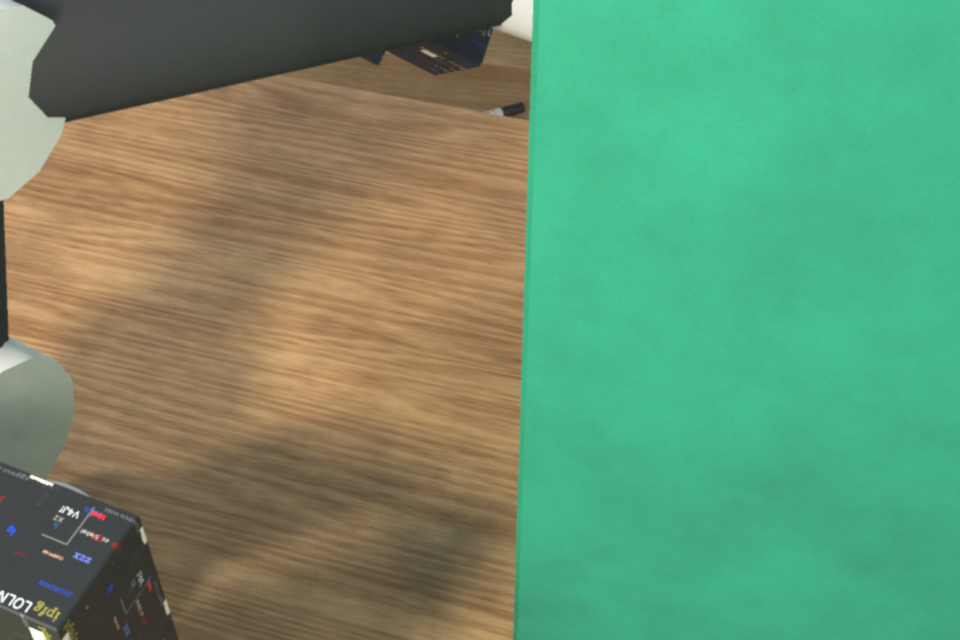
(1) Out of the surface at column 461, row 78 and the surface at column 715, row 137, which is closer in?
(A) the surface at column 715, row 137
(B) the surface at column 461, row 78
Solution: (A)
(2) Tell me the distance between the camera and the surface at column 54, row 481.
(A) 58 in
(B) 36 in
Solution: (B)
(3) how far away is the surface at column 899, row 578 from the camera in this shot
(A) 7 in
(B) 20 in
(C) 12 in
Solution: (B)
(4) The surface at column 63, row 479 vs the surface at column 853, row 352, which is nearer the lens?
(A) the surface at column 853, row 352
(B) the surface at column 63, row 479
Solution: (A)
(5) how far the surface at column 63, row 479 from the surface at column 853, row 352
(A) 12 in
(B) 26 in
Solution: (B)
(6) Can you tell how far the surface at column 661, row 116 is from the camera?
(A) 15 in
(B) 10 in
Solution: (A)
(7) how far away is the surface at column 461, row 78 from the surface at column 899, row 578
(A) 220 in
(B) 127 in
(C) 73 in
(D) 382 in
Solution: (C)
